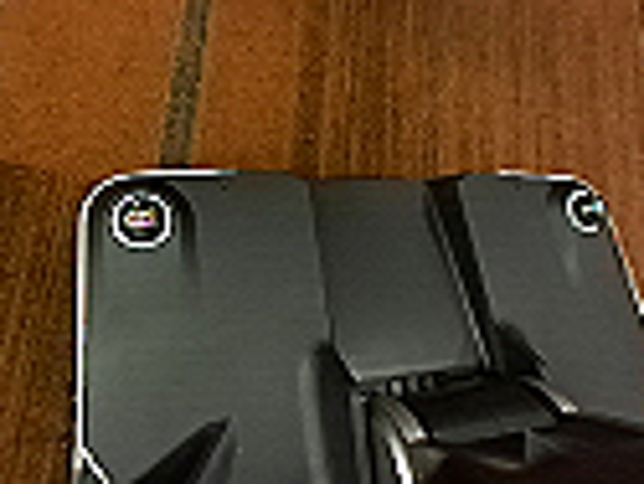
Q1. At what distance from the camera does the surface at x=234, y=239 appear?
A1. 46.2 cm

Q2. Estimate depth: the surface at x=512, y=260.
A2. 56.5 cm

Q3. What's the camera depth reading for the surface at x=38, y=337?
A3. 63.0 cm

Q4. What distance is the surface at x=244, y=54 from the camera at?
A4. 81.2 cm

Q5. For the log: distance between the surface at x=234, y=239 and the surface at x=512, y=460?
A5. 29.9 cm

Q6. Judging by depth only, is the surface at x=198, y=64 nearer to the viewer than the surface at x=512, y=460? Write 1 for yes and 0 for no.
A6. 0

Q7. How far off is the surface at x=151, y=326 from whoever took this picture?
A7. 41.7 cm

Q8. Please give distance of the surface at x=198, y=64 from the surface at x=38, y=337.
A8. 49.4 cm

